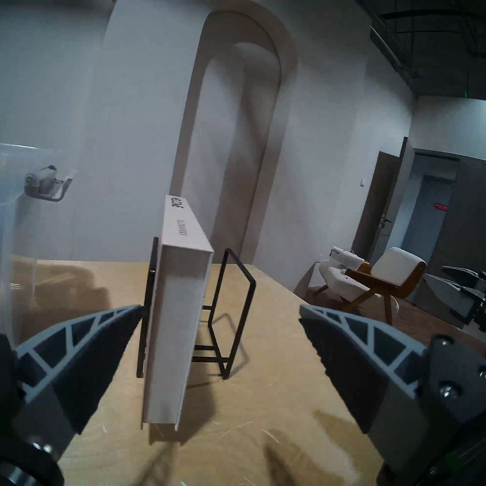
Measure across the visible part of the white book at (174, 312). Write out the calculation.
Actual size ≈ 3.1 cm
Edge pixels: (151, 309), (200, 316)
Size in pixels = √((200 - 151)² + (316 - 309)²) = 49 px
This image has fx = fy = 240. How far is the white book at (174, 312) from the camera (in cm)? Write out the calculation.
Depth = focal length · actual size / size in pixels = 240 · 3.1 / 49 = 15.2 cm
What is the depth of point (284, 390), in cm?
29.4
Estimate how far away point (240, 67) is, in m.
1.560
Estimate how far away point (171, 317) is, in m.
0.150
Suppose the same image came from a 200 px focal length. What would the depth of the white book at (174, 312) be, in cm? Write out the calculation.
Depth = focal length · actual size / size in pixels = 200 · 3.1 / 49 = 12.7 cm
